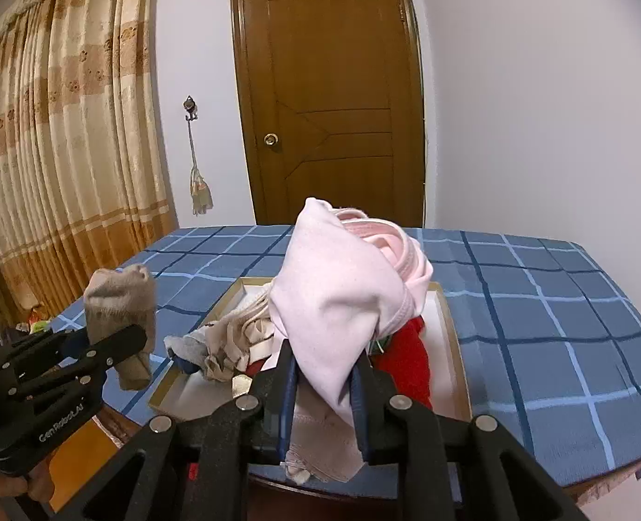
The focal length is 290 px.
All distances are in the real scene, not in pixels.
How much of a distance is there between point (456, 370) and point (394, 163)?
1290 millimetres

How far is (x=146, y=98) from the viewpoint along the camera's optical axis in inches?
40.27

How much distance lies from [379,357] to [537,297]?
322 millimetres

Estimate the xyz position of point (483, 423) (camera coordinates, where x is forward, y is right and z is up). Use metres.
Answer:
(0.059, 0.044, -0.043)

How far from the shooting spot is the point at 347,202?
1.44 metres

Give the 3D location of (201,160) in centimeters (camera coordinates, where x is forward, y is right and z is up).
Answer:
(127.6, -58.9, 50.4)

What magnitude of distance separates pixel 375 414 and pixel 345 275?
48mm

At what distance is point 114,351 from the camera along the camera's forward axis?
0.14 m

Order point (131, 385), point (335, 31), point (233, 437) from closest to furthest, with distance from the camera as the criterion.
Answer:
point (233, 437), point (131, 385), point (335, 31)

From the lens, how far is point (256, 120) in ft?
4.02

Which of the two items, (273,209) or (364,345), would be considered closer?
(364,345)

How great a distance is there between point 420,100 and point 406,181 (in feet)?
1.46

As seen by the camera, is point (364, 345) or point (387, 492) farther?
point (387, 492)

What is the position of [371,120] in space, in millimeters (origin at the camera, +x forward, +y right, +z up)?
(1269, 250, 689)

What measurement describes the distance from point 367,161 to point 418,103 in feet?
1.38

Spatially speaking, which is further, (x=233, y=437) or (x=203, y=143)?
(x=203, y=143)

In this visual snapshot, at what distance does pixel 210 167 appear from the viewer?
1.30 meters

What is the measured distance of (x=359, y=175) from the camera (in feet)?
4.56

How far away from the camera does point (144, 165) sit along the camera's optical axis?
3.713 feet

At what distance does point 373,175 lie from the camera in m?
1.39

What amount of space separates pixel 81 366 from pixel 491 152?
46.90 inches

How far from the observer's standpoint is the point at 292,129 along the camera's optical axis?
4.143 feet

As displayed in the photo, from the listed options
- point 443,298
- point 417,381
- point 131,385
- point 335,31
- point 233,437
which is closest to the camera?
point 233,437
